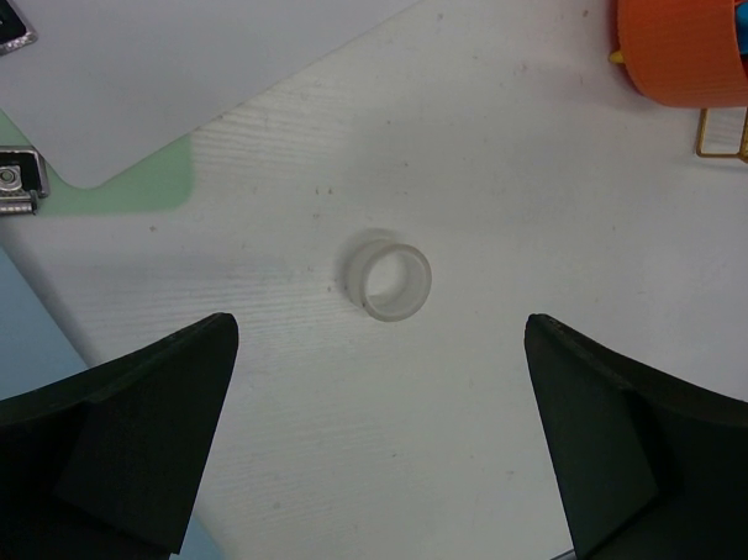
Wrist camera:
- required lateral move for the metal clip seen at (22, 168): left
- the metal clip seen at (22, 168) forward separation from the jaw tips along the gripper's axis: 8.0 centimeters
